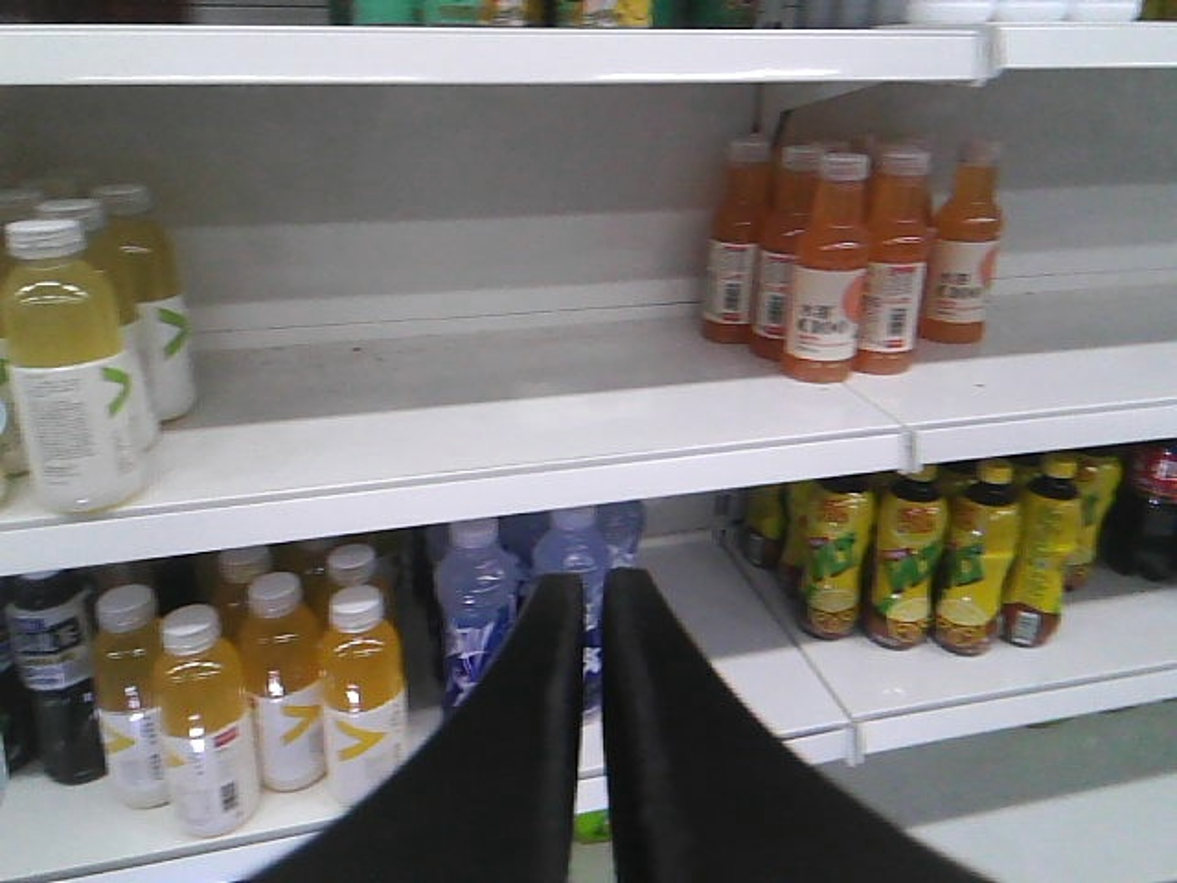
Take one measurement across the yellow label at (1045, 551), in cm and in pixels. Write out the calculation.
Real size ≈ 4.8 cm
Opposite edges: (1019, 547), (1068, 556)
Size in the image = √((1068 − 1019)² + (556 − 547)²) = 50 px
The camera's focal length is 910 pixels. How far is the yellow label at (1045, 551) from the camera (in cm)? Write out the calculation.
Distance = focal length × real size / size in the image = 910 × 4.8 / 50 = 87.4 cm
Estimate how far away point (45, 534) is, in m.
0.587
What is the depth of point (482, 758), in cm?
7.5
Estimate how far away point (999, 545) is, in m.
0.891
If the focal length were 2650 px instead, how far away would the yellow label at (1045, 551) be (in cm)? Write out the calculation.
Distance = focal length × real size / size in the image = 2650 × 4.8 / 50 = 254.4 cm
